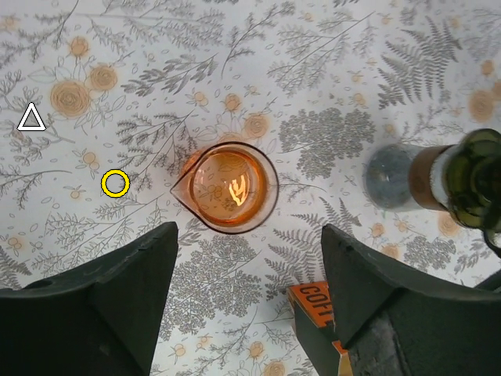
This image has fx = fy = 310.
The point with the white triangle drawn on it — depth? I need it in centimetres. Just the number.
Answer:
31.8
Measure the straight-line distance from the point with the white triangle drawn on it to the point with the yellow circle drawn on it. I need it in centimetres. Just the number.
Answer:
10.9
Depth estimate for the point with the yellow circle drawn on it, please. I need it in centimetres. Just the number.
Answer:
33.8
